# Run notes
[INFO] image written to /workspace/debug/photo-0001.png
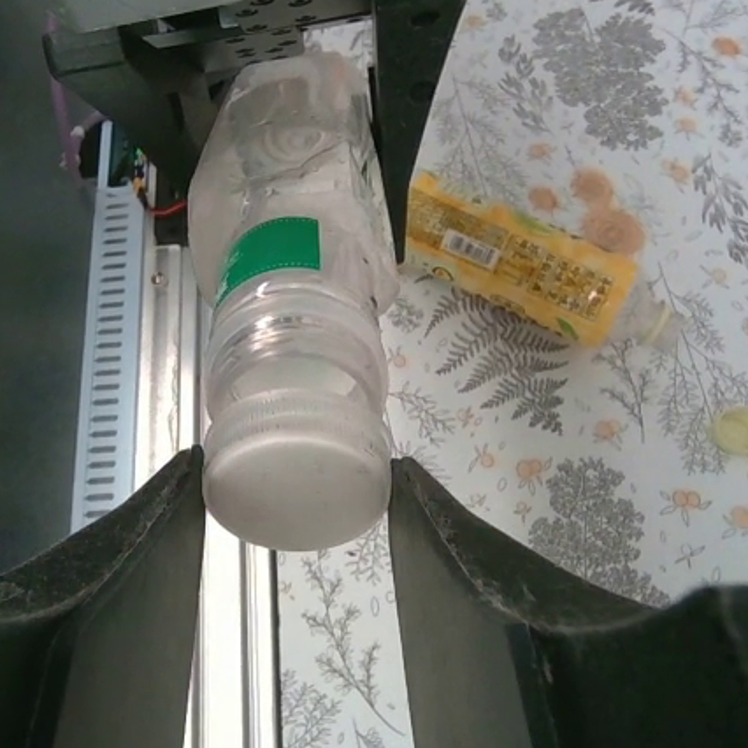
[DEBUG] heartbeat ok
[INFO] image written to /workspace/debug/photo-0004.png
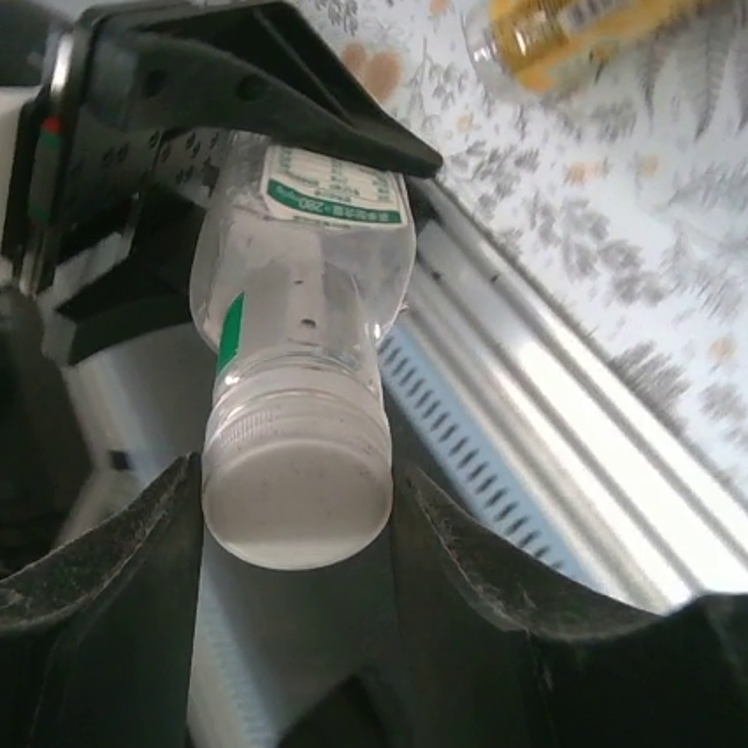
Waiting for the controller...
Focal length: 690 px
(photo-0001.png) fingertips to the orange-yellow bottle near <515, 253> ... 13.0 inches.
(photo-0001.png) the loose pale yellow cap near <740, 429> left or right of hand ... Right.
